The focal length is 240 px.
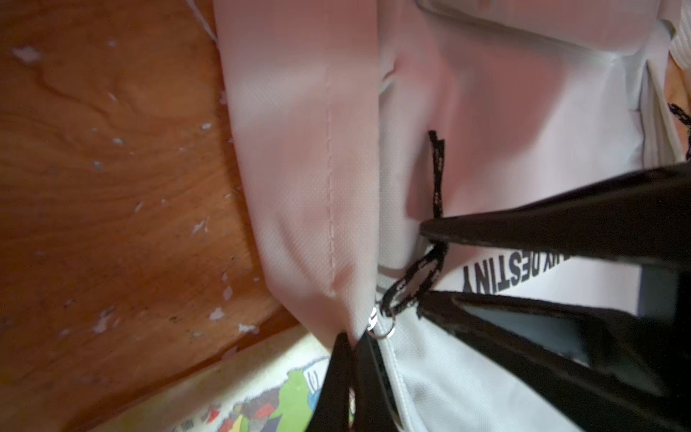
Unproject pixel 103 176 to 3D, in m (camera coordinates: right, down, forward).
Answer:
(-0.078, -0.009, 0.076)

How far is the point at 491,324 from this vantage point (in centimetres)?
7.9

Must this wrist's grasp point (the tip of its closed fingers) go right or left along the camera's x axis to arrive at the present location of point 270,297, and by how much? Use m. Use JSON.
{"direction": "left", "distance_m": 0.033}

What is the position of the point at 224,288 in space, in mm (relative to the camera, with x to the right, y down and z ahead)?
(-49, 29, 94)

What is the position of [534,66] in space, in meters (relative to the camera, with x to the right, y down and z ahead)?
(0.103, -0.074, 0.137)

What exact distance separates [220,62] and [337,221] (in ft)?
0.22

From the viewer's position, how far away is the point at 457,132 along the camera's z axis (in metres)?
0.12

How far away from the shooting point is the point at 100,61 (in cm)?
7.3

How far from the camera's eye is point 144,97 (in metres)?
0.08

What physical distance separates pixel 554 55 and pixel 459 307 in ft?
0.51

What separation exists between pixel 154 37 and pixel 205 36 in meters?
0.01

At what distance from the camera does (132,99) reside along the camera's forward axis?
0.08 meters

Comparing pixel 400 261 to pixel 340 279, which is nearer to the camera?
pixel 340 279

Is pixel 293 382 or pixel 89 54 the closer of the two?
pixel 89 54

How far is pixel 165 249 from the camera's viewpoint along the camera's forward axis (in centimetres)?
8.4

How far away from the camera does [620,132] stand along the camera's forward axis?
0.19 m

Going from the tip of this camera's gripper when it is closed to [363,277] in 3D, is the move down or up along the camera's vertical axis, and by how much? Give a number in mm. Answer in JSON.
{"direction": "up", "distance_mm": 27}

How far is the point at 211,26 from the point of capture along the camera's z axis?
85 mm

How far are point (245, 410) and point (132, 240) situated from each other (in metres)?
0.08

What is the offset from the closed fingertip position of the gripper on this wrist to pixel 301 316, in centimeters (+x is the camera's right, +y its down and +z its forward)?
(-1.9, -1.1, 0.1)

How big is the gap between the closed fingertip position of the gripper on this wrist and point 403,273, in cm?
4.0

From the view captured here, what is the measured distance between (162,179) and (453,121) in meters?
0.12

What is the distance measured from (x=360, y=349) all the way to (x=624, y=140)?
0.852ft

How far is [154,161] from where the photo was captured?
81 mm

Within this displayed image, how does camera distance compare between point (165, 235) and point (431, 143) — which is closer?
point (165, 235)
